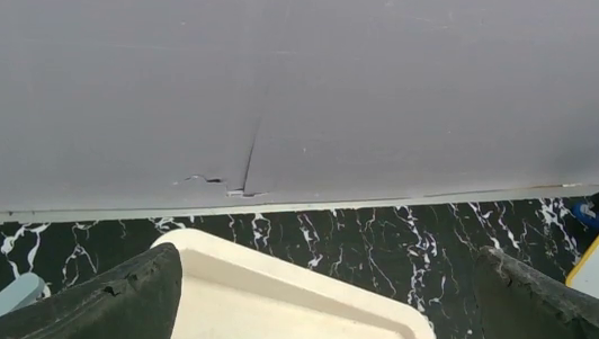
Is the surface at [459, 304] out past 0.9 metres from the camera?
no
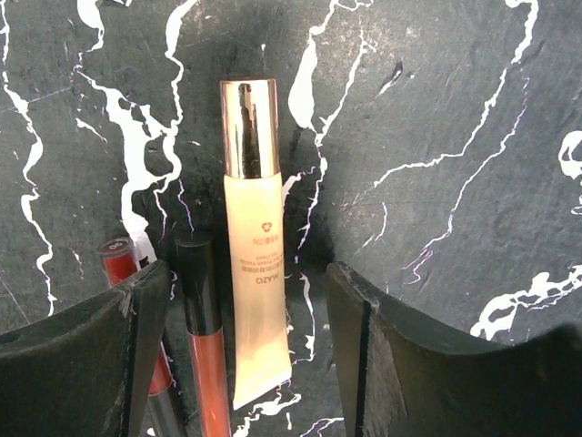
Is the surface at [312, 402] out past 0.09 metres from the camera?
yes
